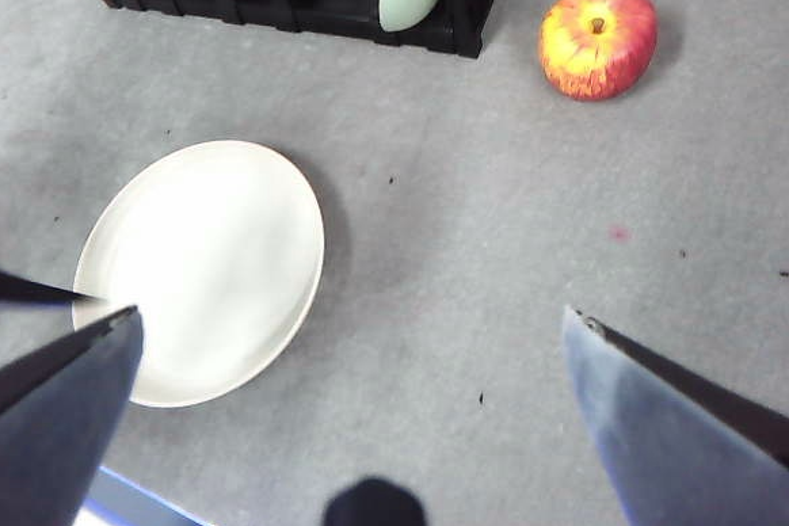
Gripper's trailing side when heading for the apple, camera view: left or right?

left

If I draw an arrow from the apple to the gripper, does it point right or left?

left

To slip past the plate near 210,240 without contact, should the gripper travel along the left or right part of the frame?

right

